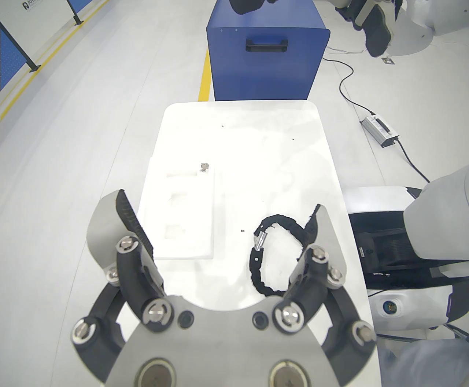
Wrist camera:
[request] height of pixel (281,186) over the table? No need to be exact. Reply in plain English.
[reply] Its height is 0 in.
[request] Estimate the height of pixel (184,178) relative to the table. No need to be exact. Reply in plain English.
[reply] Its height is 1 in.
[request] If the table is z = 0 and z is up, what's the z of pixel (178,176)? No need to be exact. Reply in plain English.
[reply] Its height is 1 in.
